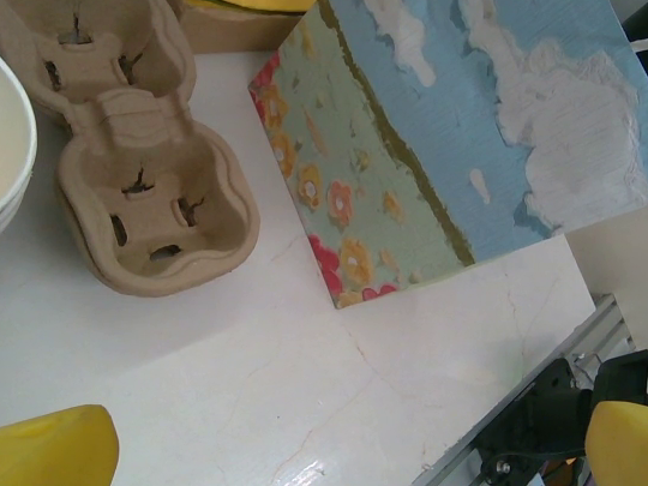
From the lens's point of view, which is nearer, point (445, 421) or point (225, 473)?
point (225, 473)

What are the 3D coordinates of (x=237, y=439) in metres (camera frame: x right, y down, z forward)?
(-0.059, 0.133, 0.318)

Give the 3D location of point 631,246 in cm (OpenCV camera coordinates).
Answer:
(45.6, 0.5, 67.6)

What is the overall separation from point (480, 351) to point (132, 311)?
34.7 cm

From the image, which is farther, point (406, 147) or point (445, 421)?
point (445, 421)

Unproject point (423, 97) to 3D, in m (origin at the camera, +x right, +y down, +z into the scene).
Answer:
(0.058, -0.085, 0.275)

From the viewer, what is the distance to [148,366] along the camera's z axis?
300 mm

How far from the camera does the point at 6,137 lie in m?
0.184

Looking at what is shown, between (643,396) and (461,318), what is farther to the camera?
(461,318)

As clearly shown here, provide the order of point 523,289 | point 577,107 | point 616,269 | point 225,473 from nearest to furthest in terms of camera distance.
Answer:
point 577,107, point 225,473, point 523,289, point 616,269

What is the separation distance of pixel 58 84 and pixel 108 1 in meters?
0.063

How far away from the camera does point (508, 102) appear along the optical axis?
0.238m

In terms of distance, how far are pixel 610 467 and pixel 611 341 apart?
693 mm

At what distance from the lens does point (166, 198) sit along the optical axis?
32.4 cm

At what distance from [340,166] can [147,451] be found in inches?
8.91

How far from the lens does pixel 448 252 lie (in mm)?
294

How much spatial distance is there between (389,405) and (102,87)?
32.7 cm

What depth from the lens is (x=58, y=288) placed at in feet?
0.935

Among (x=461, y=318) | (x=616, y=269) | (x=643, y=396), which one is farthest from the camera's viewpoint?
(x=616, y=269)

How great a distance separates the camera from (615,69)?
0.198m

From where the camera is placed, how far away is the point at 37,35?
0.304 meters

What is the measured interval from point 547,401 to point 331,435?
0.816ft

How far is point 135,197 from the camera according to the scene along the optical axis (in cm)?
31.1
